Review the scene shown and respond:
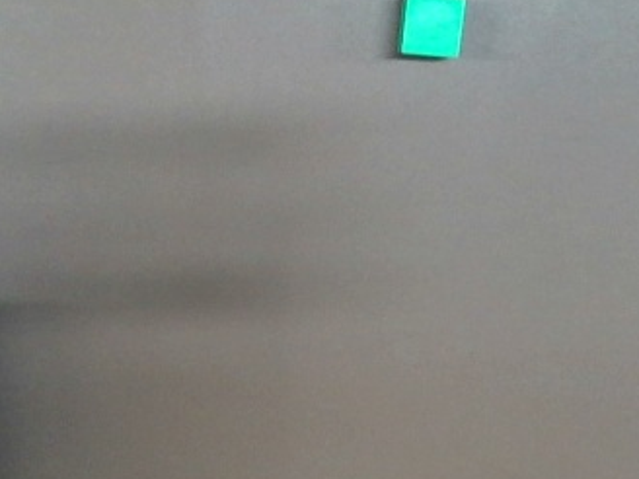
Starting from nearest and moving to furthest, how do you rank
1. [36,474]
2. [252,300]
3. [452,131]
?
[452,131] → [252,300] → [36,474]

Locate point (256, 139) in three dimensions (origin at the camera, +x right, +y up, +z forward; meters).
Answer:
(-0.043, 0.067, 0.510)

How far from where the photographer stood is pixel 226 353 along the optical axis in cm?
55.5

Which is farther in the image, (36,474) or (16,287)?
(36,474)

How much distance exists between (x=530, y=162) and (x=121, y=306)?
305 mm

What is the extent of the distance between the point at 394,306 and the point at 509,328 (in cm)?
8.4

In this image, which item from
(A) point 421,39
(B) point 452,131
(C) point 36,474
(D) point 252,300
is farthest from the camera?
(C) point 36,474

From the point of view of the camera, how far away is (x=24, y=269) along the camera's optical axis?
1.784 ft

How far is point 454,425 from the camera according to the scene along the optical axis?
563mm

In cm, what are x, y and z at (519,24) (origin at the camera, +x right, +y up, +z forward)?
(12.6, 13.6, 48.2)

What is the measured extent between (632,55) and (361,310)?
24.5cm

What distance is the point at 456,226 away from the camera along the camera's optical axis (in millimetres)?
520

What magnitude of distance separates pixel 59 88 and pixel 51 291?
0.479 ft

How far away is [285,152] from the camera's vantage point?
51.1 cm

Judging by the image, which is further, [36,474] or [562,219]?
[36,474]

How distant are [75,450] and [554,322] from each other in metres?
0.38

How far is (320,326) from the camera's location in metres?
0.55

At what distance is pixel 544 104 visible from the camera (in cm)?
49.4

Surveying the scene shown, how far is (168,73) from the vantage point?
50.0 centimetres

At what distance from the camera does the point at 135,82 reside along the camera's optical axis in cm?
50.3

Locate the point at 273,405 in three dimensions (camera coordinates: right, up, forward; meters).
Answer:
(-0.035, -0.126, 0.565)

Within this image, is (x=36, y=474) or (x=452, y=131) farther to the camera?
(x=36, y=474)

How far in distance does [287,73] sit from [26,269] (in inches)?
9.31
